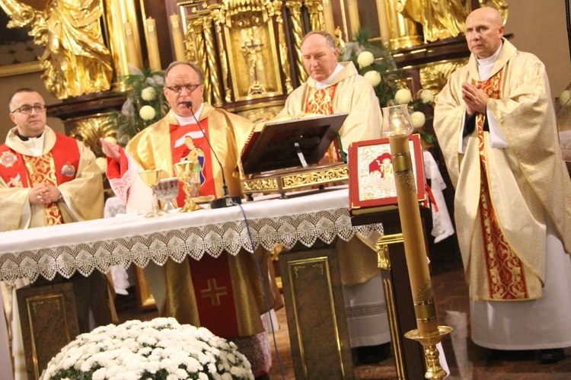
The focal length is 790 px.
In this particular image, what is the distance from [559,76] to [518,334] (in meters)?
4.04

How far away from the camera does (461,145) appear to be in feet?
14.3

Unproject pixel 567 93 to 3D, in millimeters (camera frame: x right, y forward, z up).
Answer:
(2132, 5984, 731)

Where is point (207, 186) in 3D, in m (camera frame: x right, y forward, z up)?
(-0.45, 4.53, 0.02)

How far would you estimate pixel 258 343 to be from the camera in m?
4.27

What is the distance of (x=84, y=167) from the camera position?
4895 mm

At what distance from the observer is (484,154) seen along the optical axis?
4289mm

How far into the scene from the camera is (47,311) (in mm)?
3760

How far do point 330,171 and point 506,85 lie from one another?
1.32m

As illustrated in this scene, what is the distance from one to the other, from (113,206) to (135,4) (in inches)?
79.0

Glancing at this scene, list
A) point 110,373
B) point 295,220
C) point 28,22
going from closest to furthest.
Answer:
point 110,373 → point 295,220 → point 28,22

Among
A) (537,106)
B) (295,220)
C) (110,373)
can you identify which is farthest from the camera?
(537,106)

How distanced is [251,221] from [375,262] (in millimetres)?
1149

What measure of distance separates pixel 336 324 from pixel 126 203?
1384mm

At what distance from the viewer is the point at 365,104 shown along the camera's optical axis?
4.53m

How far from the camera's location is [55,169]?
15.8 ft

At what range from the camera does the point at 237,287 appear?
414 cm

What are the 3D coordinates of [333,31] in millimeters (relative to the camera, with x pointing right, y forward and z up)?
(389, 6367, 1274)

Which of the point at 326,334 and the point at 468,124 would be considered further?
the point at 468,124

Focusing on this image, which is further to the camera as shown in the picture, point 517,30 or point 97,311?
point 517,30

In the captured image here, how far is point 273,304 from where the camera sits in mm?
4336

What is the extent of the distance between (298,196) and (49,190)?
5.36 ft
